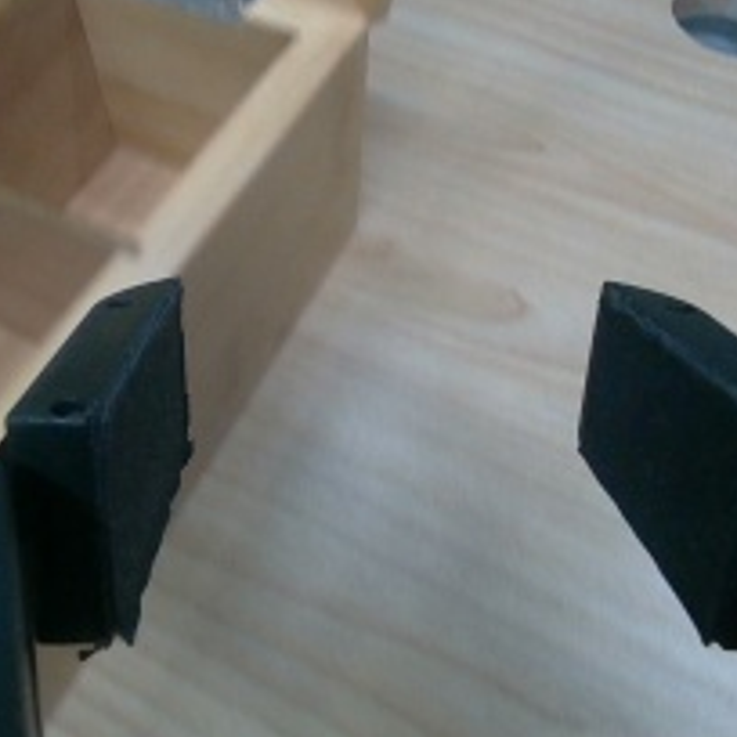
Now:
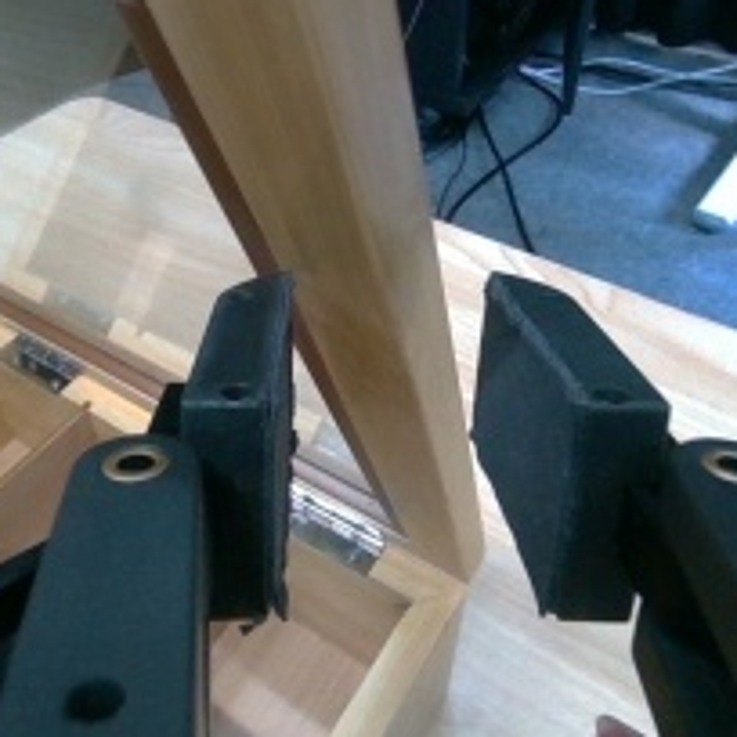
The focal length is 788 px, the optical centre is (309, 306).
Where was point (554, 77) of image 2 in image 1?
out of view
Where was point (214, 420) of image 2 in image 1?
on the gripper
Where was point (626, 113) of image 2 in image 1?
out of view
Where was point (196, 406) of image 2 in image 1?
on the gripper
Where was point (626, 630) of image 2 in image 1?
[556, 156]
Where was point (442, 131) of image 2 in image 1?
out of view
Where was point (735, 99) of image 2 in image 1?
out of view
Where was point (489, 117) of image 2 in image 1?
out of view
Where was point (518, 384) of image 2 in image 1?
on the gripper
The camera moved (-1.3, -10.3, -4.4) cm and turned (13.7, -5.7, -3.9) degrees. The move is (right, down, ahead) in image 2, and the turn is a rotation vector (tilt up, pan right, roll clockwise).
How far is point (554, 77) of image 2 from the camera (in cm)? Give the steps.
Same point in image 1: out of view, so can't triangulate
Estimated depth ≈ 187.8 cm
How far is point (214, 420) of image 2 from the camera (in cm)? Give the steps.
Same point in image 1: it moves with the camera, so can't triangulate
Estimated depth ≈ 7.2 cm
